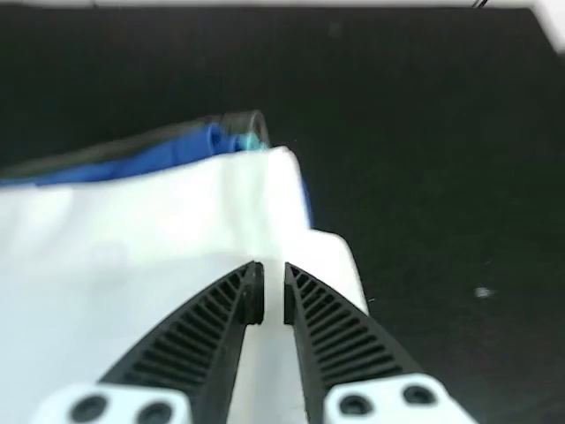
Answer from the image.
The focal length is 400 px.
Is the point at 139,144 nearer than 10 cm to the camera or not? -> No
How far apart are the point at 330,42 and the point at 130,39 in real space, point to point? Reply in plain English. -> The Euclidean distance from the point at 330,42 to the point at 130,39 measures 119 mm.
